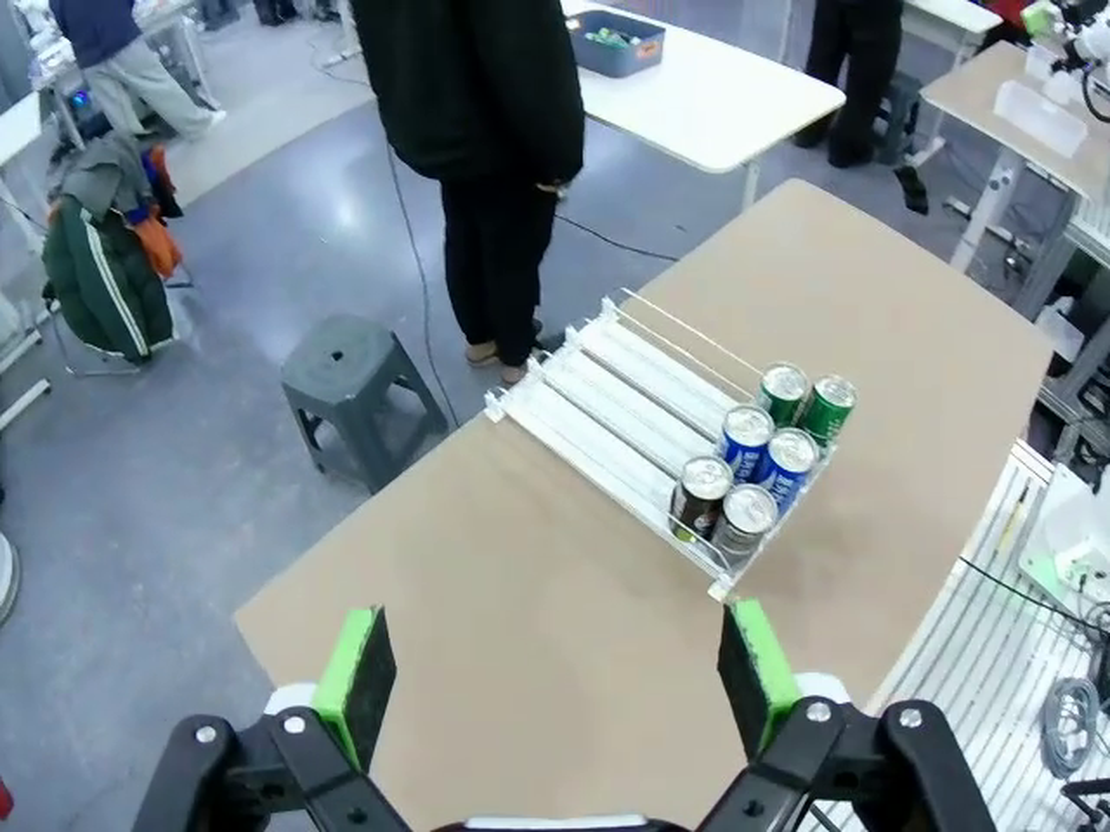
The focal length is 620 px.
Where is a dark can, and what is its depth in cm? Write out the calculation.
Position in the image: (703, 484)
Edge pixels: (674, 487), (720, 508)
Span in the image = √((720 - 674)² + (508 - 487)²) = 51 px
Physical span ≈ 5.1 cm
Distance = focal length · physical span / span in the image = 620 · 5.1 / 51 = 62.0 cm
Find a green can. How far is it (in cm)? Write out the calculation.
Position in the image: (784, 385)
Edge pixels: (760, 388), (802, 401)
Span in the image = √((802 - 760)² + (401 - 388)²) = 44 px
Physical span ≈ 4.8 cm
Distance = focal length · physical span / span in the image = 620 · 4.8 / 44 = 67.6 cm
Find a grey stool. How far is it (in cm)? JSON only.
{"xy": [340, 371], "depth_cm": 146.9}
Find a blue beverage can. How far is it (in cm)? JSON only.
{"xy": [750, 425], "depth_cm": 61.8}
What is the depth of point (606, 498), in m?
0.739
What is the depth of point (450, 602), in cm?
67.4
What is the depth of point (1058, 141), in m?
1.194
